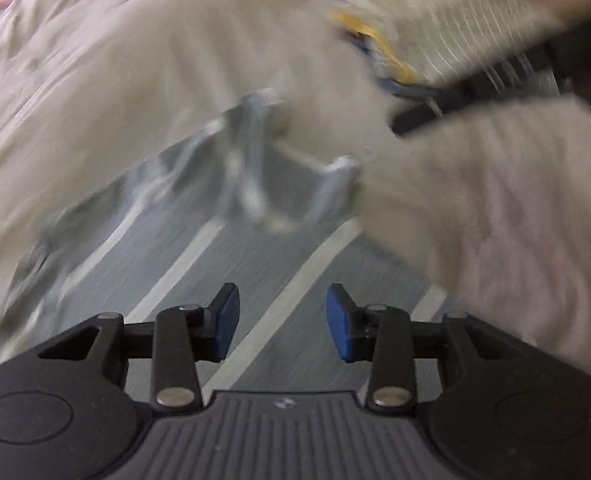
pixel x=248, y=41 depth from viewpoint	15.1in
real distance pixel x=27, y=188 to pixel x=72, y=94	4.9in
depth at pixel x=178, y=247	10.8in
range to pixel x=72, y=94	13.7in
estimated depth of pixel x=163, y=102	13.8in
